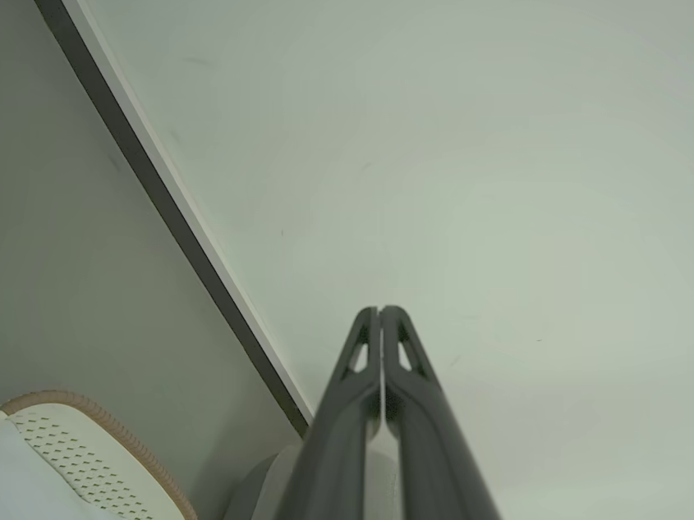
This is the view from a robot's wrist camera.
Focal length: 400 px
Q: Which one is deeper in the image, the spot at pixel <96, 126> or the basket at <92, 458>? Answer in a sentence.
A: My answer is the spot at pixel <96, 126>.
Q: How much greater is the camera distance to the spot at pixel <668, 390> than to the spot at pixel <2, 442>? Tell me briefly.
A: Looks like 354mm.
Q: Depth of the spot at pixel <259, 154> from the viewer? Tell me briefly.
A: Depth: 647mm.
